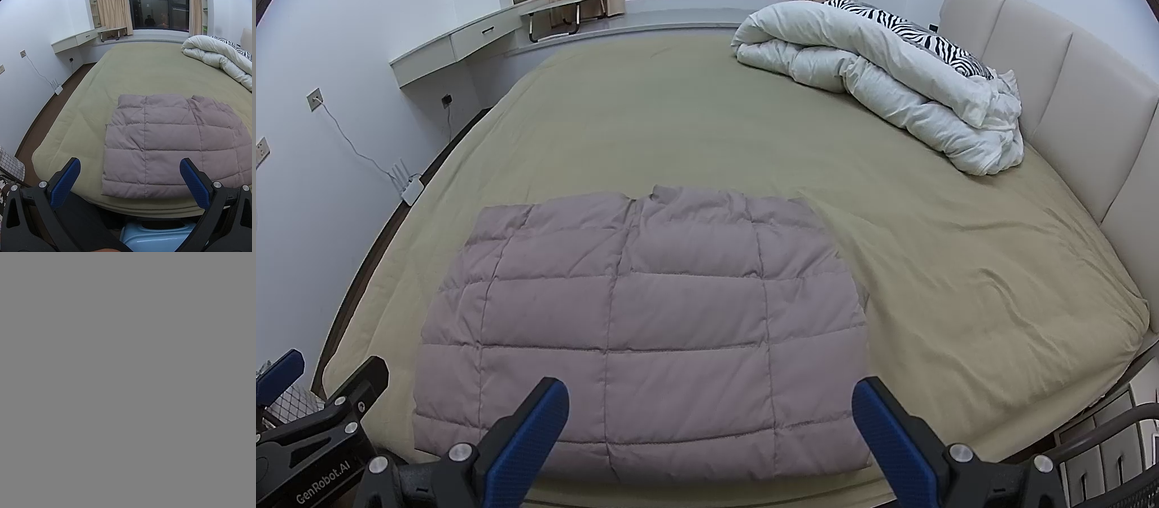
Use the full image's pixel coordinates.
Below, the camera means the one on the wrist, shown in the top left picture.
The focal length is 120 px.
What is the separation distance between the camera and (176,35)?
6.991ft

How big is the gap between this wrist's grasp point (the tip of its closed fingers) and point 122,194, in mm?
145

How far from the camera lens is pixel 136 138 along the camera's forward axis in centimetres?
27.6

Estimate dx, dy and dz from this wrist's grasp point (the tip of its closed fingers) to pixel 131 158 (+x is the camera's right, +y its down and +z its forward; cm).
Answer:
(0.6, 3.7, 12.4)

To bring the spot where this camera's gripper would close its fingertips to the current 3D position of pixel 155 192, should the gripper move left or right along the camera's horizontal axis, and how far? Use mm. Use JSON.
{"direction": "right", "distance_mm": 55}

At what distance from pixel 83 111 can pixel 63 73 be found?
186.6cm

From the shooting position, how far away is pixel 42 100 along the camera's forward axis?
58.90 inches

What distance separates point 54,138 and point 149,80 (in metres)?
0.542

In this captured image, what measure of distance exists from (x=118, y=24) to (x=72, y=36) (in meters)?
1.504

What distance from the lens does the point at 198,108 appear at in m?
0.295

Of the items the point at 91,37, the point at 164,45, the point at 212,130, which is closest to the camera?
the point at 212,130

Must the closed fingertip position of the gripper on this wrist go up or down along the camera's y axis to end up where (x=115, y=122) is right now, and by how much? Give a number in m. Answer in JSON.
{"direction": "up", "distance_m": 0.045}

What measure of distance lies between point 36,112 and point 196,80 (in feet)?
6.462

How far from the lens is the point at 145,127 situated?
0.284m

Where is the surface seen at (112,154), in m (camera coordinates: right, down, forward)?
(-0.031, 0.065, 0.266)

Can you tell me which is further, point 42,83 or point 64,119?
point 42,83

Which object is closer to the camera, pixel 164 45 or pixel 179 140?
pixel 179 140

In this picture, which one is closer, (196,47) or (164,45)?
(196,47)

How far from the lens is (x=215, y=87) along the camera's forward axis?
1.723 ft

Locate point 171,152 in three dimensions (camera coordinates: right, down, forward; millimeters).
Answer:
(98, 57, 238)

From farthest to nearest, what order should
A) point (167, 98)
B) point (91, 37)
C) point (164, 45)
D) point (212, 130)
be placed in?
1. point (91, 37)
2. point (164, 45)
3. point (167, 98)
4. point (212, 130)

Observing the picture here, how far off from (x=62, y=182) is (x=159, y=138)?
22.5cm

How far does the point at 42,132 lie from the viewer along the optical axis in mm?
1282

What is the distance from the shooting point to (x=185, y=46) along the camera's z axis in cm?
86.5

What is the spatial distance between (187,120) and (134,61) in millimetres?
734

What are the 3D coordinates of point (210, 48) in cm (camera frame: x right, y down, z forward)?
(70.8, -66.7, 65.4)

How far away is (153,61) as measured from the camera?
79.4 centimetres
